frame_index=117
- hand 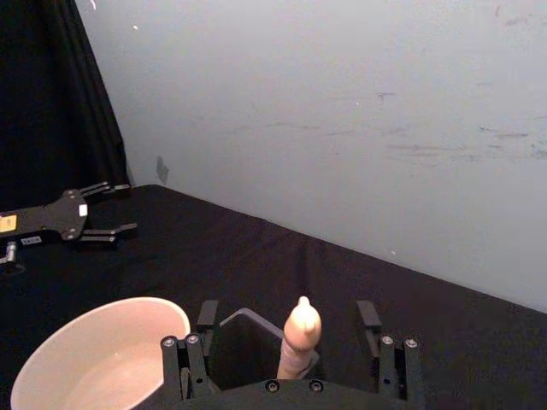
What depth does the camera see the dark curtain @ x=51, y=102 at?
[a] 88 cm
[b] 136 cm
a
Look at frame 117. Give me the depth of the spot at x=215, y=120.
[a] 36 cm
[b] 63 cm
b
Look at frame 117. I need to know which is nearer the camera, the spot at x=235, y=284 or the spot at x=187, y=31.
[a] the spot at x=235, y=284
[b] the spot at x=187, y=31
a
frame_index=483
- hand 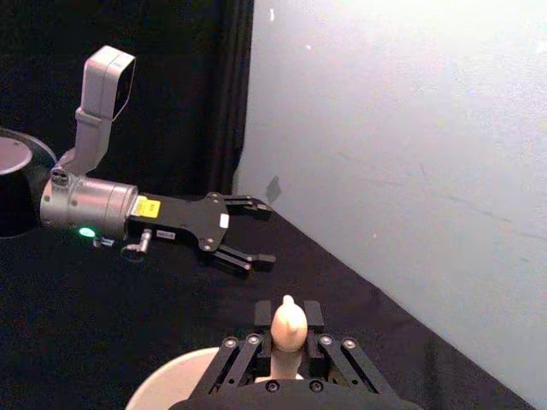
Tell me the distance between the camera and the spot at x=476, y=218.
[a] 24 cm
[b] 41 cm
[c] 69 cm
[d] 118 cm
b
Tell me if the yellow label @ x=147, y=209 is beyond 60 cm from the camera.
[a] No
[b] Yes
a
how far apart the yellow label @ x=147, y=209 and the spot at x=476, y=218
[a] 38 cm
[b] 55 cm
a
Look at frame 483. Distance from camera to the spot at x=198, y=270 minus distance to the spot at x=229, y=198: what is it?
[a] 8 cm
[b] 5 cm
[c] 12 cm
c
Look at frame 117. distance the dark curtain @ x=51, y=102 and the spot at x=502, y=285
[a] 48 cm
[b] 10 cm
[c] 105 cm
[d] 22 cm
c
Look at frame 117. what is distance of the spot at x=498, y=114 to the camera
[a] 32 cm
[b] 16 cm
a
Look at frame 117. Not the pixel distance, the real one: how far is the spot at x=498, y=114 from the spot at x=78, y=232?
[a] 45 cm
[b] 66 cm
a
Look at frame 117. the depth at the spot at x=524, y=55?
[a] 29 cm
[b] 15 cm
a
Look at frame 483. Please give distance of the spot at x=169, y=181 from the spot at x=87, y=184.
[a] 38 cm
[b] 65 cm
b
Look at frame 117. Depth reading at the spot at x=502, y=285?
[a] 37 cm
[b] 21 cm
a
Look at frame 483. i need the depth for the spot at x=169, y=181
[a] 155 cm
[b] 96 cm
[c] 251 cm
b
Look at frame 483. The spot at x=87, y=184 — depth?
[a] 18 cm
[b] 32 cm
b
